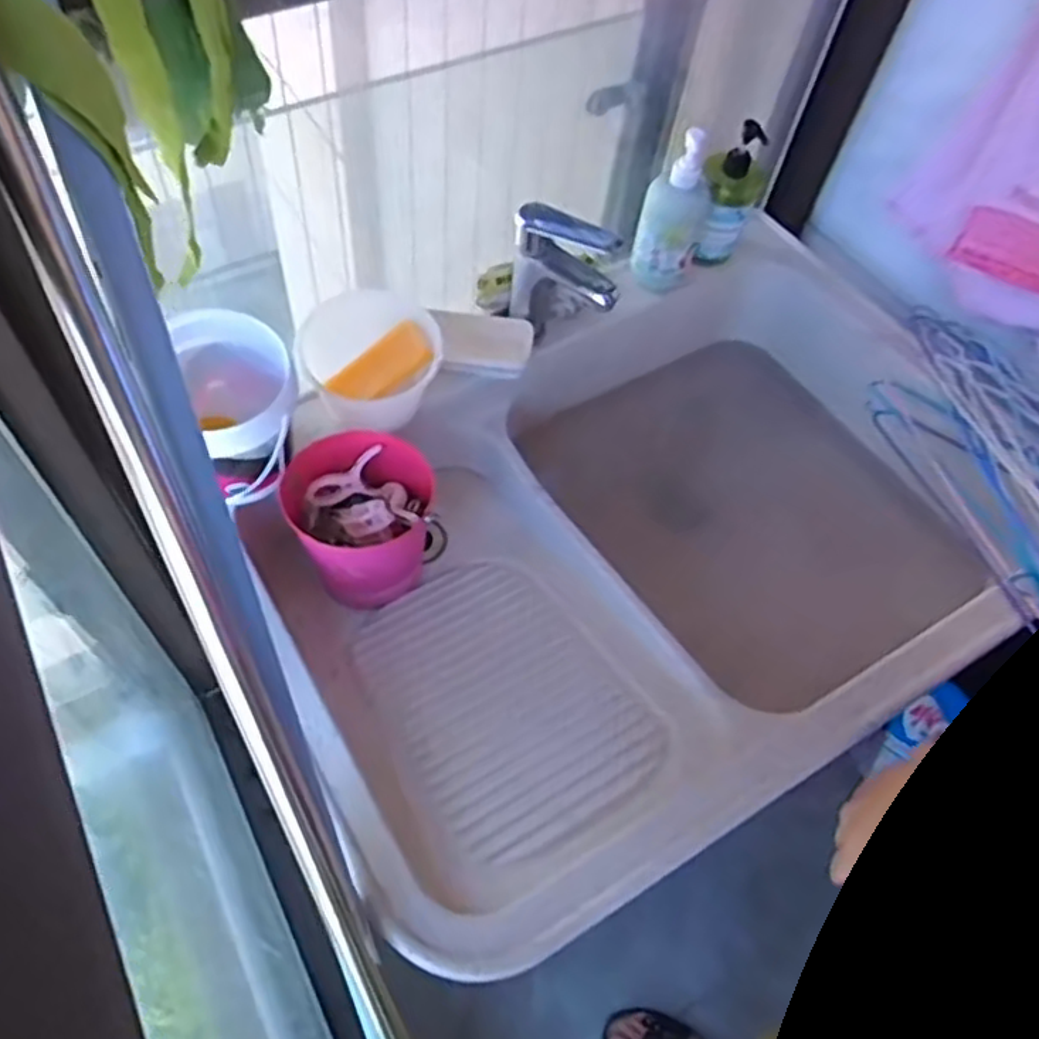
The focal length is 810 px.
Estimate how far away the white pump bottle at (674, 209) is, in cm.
94.2
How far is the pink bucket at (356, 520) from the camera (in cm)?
87.3
